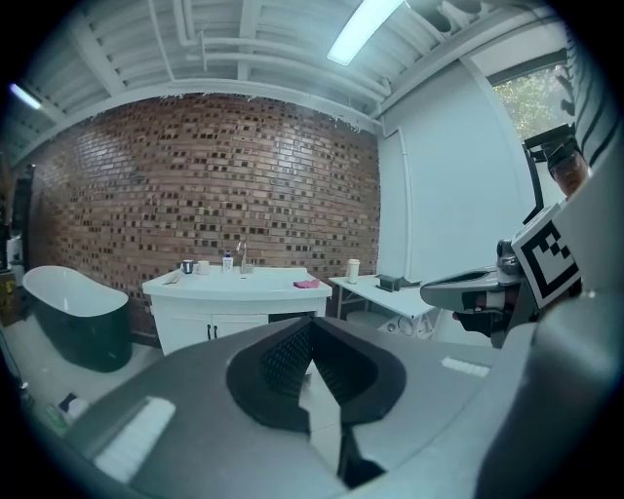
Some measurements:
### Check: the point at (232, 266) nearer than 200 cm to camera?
yes

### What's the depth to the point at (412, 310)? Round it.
roughly 63 cm

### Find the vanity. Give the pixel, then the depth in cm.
(230, 308), 66 cm

